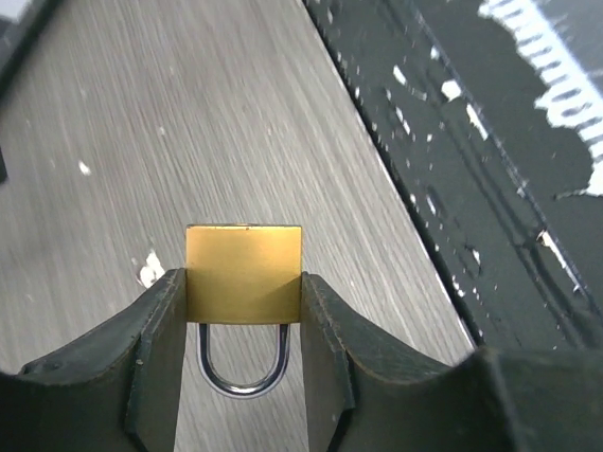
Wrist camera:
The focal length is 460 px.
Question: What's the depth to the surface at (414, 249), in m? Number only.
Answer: 0.279

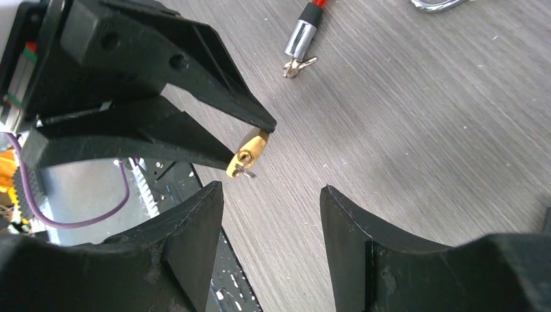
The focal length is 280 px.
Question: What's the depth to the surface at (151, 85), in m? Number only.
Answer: 0.183

